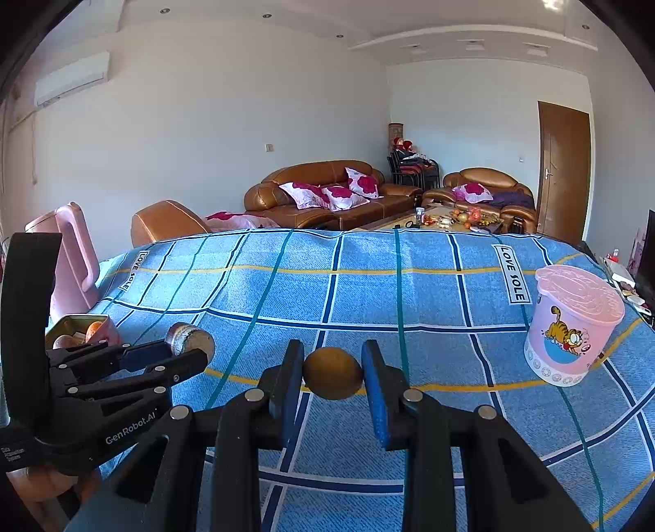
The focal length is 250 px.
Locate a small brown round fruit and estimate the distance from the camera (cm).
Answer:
[333, 379], 10.8 cm

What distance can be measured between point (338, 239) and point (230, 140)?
2440 mm

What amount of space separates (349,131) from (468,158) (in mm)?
1861

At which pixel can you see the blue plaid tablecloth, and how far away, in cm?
(369, 295), 28.3 cm

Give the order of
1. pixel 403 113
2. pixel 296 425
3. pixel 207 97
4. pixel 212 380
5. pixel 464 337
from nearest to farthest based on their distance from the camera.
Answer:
pixel 296 425 < pixel 212 380 < pixel 464 337 < pixel 207 97 < pixel 403 113

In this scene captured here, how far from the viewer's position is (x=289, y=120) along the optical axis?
8.104 ft

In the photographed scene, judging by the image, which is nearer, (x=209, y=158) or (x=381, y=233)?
(x=381, y=233)

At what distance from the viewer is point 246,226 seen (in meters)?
1.407

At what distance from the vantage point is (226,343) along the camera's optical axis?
238 mm

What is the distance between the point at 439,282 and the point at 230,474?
279 millimetres

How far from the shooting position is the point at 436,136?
10.825 ft

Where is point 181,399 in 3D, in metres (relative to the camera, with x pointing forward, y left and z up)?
(0.174, 0.130, -0.103)

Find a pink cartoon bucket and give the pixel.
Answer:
(573,323)

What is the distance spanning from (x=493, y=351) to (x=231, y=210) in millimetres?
2580

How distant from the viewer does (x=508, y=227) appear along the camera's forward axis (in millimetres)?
2156

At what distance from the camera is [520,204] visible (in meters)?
2.305

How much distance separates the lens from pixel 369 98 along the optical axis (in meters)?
3.198

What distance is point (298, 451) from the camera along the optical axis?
140 mm

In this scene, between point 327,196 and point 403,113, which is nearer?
point 327,196

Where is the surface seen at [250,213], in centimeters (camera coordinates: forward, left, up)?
(233.5, 79.0, 68.0)
